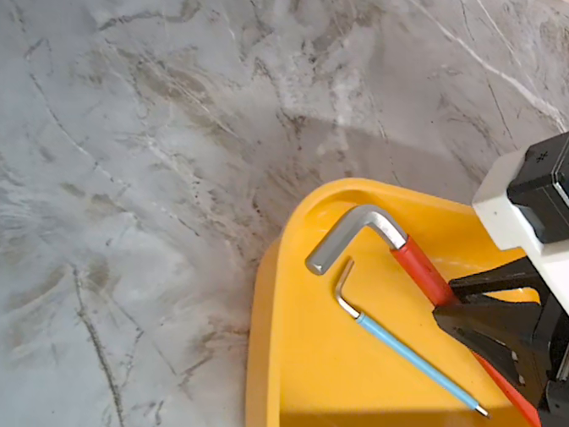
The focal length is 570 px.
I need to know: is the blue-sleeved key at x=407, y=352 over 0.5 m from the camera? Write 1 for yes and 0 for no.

0

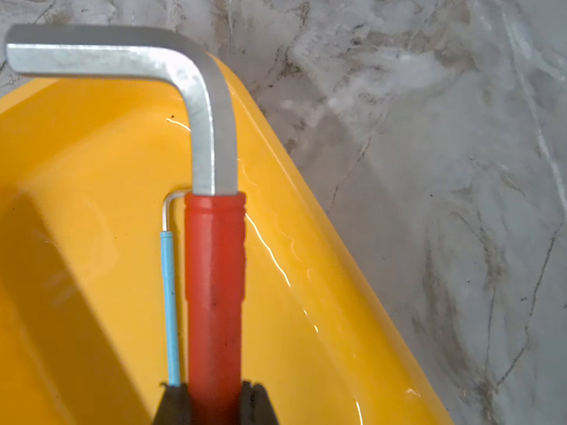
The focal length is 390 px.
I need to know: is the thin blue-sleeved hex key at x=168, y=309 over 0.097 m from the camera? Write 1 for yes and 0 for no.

1

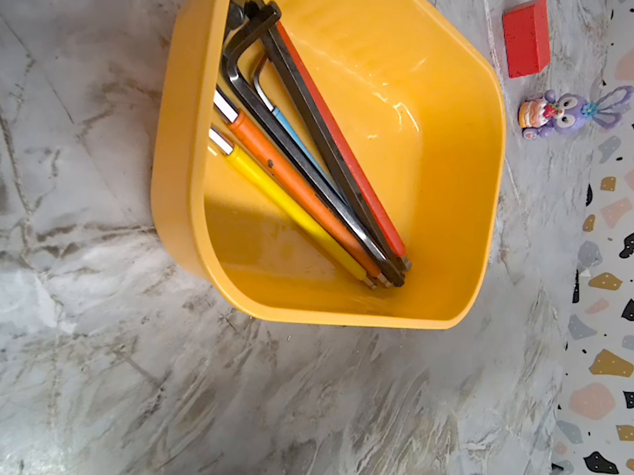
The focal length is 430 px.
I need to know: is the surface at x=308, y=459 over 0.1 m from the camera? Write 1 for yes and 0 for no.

1

